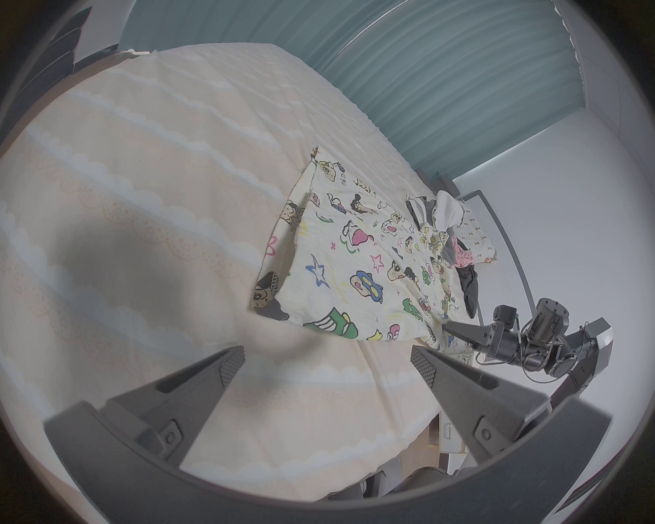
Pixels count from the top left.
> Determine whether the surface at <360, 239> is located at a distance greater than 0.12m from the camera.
Yep
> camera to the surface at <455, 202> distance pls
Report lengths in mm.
546
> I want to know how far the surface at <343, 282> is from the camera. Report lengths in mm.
155
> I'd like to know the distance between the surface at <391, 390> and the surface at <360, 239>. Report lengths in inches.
7.3
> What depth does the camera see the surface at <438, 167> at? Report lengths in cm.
153.6
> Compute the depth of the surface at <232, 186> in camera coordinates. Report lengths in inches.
5.6
